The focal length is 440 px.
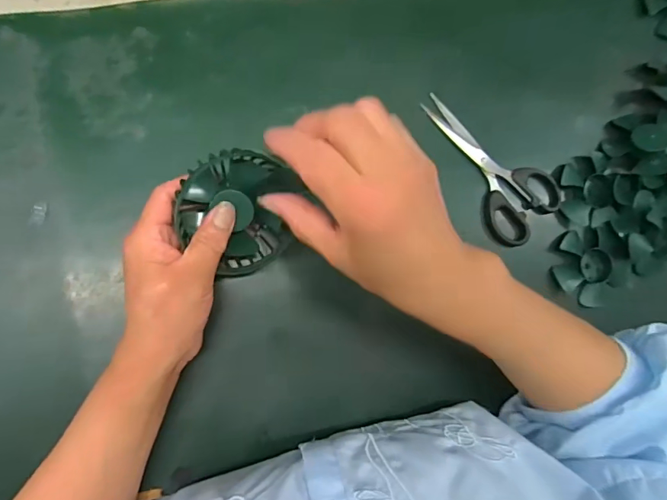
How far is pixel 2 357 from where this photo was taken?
34.2cm

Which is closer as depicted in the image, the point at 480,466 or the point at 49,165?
the point at 480,466

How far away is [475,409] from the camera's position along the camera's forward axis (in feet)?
1.13

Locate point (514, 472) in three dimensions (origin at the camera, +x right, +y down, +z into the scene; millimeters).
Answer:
(111, 138, 284)

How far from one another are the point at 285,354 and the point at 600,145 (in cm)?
36.1

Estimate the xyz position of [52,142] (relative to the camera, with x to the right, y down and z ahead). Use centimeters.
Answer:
(-22.9, -8.7, 34.7)

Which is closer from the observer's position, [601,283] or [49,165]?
[49,165]

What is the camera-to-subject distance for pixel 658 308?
44.1 cm

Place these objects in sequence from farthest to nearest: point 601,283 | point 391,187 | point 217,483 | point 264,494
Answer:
point 601,283 > point 217,483 > point 264,494 > point 391,187

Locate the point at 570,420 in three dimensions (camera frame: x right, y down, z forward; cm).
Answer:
(16.0, 11.6, 31.4)

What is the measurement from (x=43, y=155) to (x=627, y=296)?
526 millimetres

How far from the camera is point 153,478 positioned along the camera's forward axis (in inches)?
13.74

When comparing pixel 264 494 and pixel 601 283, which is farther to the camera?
pixel 601 283

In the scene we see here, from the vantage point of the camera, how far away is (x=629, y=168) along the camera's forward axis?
0.45 m

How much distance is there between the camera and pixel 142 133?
0.36 m

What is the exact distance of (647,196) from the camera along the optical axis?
43.4cm

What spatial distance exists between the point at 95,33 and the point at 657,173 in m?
0.51

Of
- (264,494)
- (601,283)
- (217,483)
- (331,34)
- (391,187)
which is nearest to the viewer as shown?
(391,187)

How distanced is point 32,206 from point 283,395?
0.845 ft

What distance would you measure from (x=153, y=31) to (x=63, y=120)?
0.347 ft

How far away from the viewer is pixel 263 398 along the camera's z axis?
373mm

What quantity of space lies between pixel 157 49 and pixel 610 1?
43.0 centimetres

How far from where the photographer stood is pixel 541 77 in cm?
43.5
